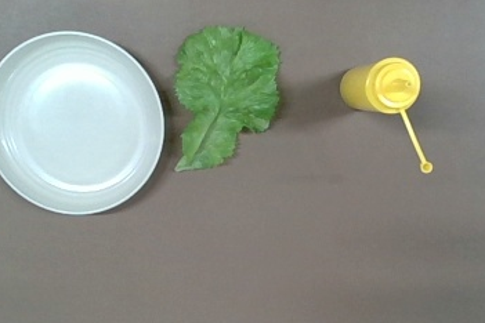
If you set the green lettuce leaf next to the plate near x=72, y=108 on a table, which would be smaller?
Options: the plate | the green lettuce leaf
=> the green lettuce leaf
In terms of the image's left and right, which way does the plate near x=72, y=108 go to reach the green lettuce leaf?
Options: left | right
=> right
